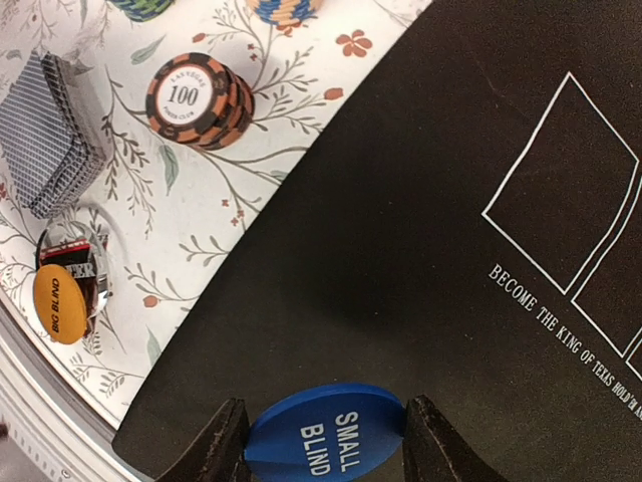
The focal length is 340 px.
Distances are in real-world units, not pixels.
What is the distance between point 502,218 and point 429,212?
0.121 ft

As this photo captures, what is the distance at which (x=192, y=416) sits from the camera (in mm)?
170

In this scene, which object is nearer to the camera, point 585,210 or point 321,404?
point 321,404

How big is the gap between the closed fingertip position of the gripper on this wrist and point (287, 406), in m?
0.022

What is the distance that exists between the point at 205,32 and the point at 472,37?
0.458ft

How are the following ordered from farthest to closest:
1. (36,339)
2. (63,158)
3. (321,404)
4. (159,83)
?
(36,339) > (63,158) > (159,83) > (321,404)

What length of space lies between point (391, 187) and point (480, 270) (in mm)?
59

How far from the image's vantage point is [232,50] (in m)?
0.155

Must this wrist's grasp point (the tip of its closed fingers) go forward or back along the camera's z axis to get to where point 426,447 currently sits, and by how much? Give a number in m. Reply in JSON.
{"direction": "back", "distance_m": 0.019}

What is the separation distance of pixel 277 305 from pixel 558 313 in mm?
148

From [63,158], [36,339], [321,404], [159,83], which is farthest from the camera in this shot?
[36,339]

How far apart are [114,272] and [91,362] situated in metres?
0.072

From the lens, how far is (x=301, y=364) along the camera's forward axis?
0.162 meters

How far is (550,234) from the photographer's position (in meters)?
0.146

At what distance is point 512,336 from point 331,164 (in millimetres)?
126

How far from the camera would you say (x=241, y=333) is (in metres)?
0.161

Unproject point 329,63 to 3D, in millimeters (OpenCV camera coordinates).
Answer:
(3, -85, 152)

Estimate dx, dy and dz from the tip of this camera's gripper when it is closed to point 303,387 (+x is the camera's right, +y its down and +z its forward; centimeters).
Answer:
(-1.1, 2.3, 7.0)

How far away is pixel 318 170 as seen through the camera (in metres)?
0.149

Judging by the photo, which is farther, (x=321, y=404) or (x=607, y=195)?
(x=607, y=195)

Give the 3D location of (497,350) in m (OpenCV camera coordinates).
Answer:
(0.090, 0.058, 0.155)

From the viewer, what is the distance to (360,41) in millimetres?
150

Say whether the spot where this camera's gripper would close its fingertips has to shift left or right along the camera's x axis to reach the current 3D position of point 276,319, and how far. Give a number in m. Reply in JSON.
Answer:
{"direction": "left", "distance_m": 0.023}

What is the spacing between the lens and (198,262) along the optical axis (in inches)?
6.62

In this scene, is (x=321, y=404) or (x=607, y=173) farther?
(x=607, y=173)

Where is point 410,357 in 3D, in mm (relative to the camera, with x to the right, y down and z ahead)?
(43, 58, 158)

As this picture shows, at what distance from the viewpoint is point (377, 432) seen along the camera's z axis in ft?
0.284
